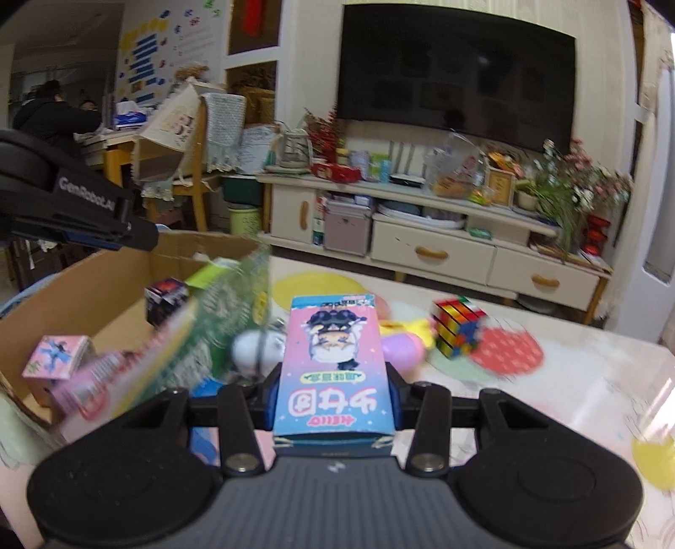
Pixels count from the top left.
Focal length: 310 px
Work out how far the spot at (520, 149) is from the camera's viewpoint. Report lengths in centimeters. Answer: 117.2
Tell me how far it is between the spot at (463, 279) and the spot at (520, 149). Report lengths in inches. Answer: 27.5
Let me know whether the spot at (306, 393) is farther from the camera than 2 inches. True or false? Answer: True.
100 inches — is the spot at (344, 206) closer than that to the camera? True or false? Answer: True.
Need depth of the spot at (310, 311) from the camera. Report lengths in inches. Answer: 5.0
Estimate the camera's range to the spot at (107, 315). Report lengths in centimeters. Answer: 32.9
